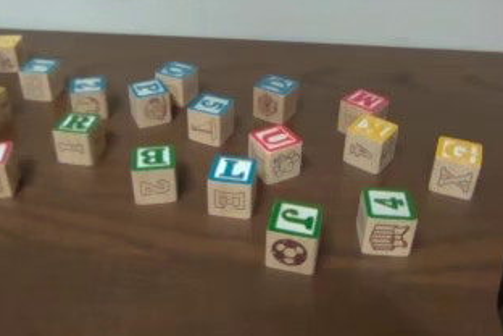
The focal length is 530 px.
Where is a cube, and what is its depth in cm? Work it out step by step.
Location: (297, 217)
Endpoints: (288, 269), (299, 202)
Size in pixels = √((299 - 288)² + (269 - 202)²) = 68 px
Actual size ≈ 4.1 cm
Depth = focal length × actual size / size in pixels = 530 × 4.1 / 68 = 32.0 cm
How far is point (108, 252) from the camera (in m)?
0.334
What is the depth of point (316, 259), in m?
0.328
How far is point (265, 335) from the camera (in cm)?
28.2
